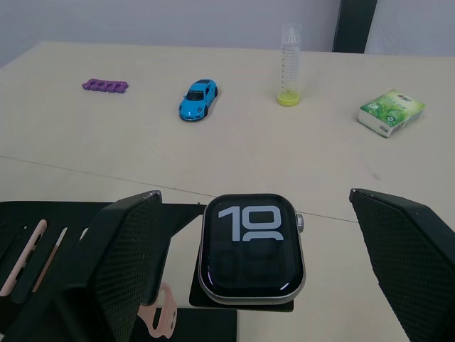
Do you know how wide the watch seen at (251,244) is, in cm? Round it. 3 centimeters
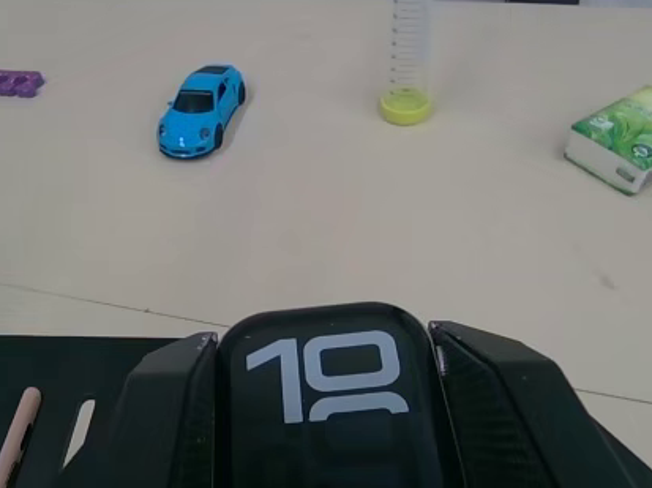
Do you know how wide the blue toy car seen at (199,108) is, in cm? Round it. 4 centimeters
